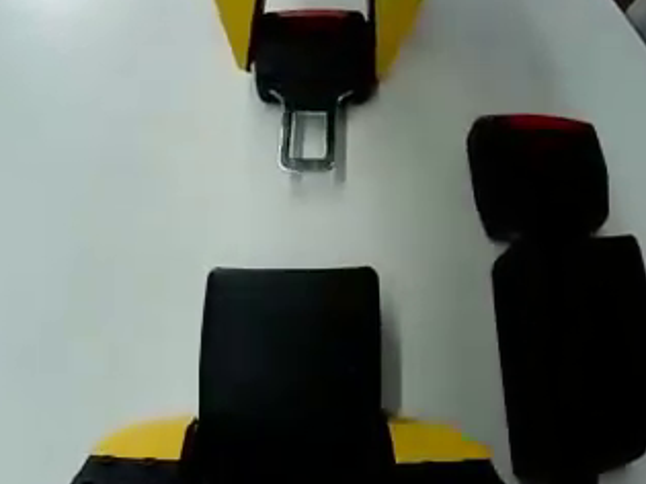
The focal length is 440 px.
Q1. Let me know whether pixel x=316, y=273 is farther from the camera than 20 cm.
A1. No.

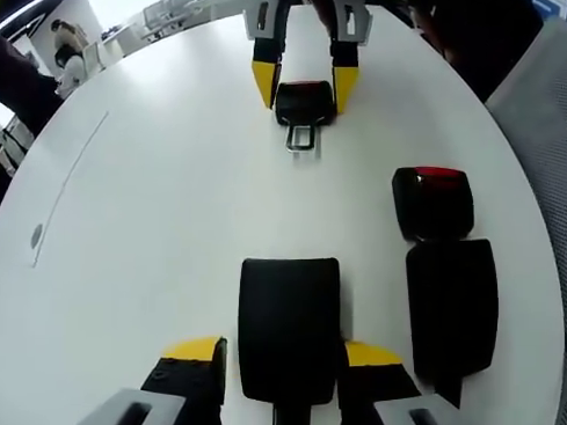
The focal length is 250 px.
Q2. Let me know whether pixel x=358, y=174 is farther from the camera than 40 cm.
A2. No.

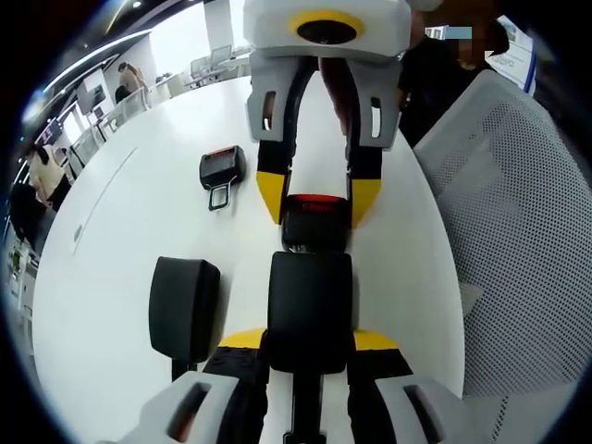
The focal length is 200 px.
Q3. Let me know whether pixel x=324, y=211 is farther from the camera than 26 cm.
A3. No.

